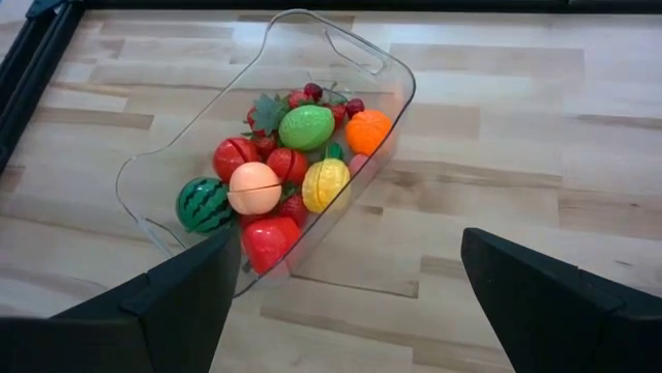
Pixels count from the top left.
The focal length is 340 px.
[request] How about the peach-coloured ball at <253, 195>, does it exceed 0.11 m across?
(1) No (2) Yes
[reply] 1
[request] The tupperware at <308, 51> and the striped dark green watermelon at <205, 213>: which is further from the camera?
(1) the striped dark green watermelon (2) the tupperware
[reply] 2
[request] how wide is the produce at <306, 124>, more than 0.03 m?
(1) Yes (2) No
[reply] 1
